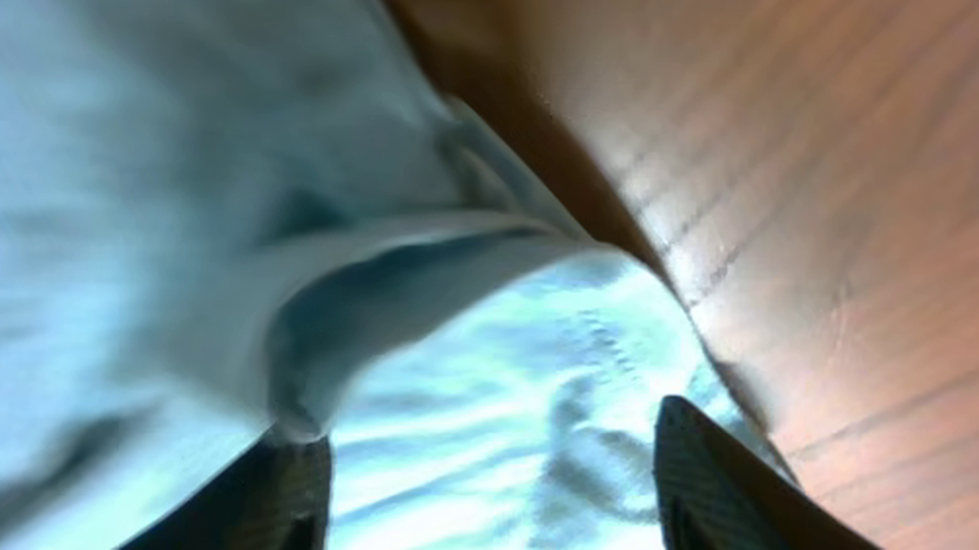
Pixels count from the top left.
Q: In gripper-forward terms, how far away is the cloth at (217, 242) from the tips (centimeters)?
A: ~3.8 centimeters.
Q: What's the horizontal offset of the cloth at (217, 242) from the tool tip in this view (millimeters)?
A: Left by 53 millimeters.
